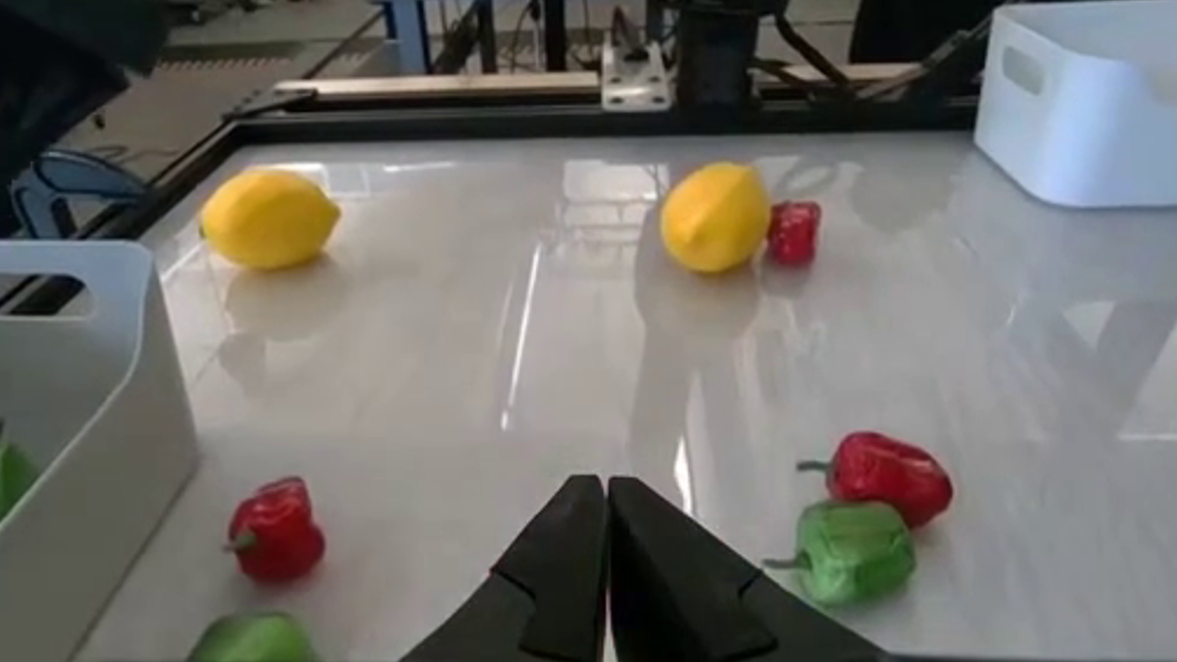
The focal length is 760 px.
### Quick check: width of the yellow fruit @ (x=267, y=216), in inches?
around 2.3 inches

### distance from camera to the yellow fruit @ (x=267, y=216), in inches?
around 15.4 inches

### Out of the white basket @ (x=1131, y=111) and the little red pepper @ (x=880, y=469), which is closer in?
the little red pepper

